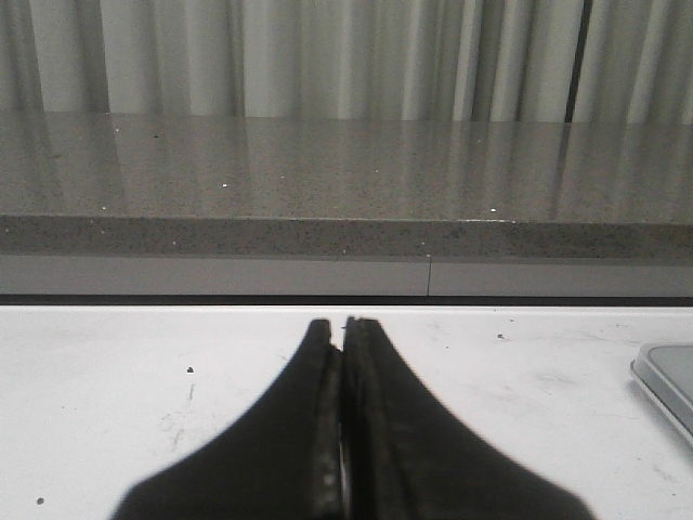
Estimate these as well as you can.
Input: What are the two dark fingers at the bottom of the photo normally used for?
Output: They are used for gripping and holding objects.
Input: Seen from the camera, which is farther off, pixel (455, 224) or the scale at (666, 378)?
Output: Pixel (455, 224)
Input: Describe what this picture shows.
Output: Two dark, blurry gripper fingers point over a marked white surface with a flat grey object at the right edge, and behind it are a speckled brown-grey slab and pale vertical folds or panels.
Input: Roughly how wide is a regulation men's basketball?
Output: About 24 centimetres
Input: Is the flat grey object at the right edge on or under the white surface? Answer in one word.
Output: On
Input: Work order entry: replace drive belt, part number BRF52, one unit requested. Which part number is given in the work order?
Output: The part number is BRF52.
